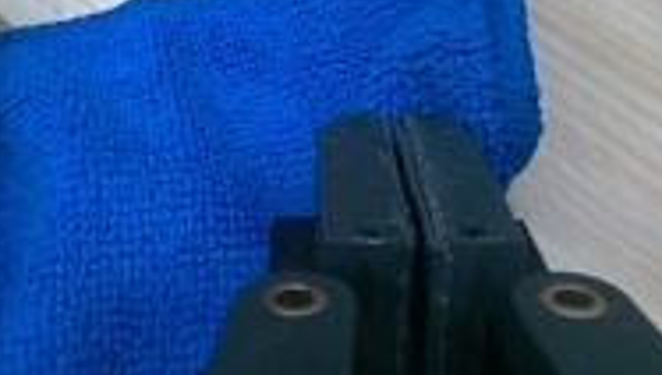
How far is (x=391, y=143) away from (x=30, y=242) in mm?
46

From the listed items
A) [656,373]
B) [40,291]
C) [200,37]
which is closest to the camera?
[656,373]

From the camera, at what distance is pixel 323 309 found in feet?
0.225

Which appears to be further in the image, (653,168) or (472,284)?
(653,168)

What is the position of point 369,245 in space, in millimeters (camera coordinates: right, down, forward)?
(4, 5, 75)

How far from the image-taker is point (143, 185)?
99mm

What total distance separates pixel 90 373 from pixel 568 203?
0.074 meters

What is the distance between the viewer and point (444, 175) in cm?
8.5

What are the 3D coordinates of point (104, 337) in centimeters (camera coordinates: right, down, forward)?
(-2.7, 1.7, 9.1)

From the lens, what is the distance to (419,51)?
103 millimetres

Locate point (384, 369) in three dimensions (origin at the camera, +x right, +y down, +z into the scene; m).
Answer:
(0.005, 0.018, 0.077)

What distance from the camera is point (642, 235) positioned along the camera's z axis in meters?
0.118

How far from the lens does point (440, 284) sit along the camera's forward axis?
0.075 metres

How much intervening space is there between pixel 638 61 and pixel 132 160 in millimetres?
85

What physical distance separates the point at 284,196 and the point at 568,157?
0.050 meters

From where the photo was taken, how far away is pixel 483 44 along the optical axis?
100 mm

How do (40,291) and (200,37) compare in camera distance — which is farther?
(200,37)

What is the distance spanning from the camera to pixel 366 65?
10.9 centimetres

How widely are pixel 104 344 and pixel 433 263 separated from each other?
0.135 ft

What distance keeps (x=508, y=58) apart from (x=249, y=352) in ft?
0.181

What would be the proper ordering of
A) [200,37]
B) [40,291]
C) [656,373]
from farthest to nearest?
[200,37], [40,291], [656,373]

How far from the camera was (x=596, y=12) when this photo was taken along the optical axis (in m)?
0.133

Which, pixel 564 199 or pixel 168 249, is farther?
pixel 564 199
